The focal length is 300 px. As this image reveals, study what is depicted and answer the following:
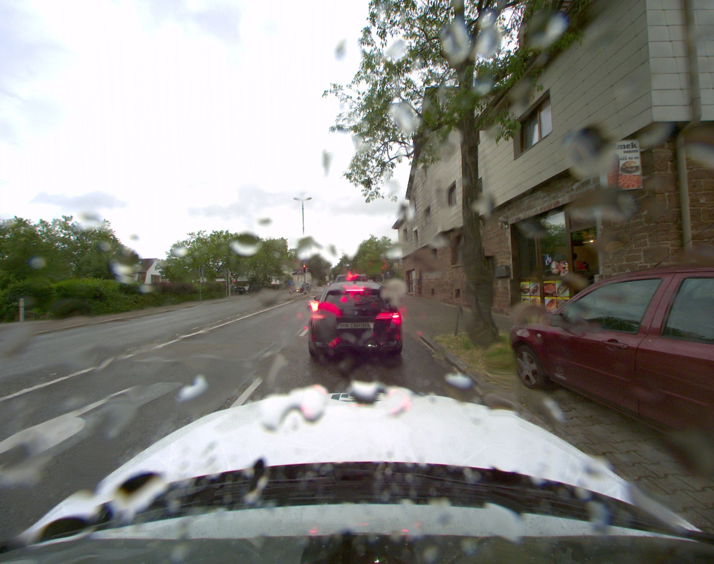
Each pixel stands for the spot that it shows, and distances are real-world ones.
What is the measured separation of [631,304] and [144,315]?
20.4 m

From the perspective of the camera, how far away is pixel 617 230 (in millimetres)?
6072

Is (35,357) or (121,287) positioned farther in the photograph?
(121,287)

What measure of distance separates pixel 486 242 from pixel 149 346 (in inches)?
445

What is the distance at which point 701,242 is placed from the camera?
212 inches

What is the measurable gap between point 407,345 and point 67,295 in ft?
66.0

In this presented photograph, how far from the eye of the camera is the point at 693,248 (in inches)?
211

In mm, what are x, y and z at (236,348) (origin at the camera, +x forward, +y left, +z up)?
(6885, 2786, -1503)

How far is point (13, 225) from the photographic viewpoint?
169ft

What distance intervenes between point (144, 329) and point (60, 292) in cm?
1062

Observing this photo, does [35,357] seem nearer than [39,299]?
Yes

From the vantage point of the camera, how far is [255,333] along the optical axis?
891 cm

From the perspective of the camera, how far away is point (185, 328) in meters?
10.2

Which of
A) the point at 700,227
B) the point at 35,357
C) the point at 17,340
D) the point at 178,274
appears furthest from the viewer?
the point at 178,274

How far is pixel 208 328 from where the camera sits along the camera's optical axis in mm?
10041

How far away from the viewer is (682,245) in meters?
5.26

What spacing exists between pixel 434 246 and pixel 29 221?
73.4 metres

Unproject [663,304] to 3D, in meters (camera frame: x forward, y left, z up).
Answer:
(2.36, -2.36, -0.17)

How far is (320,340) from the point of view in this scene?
5421 mm

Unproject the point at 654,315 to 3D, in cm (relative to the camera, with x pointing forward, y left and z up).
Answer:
(239, -232, -26)

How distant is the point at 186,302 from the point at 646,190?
2948cm

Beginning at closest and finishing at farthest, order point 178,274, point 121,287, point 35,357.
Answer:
point 35,357 < point 121,287 < point 178,274

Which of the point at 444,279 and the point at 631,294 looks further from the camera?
the point at 444,279
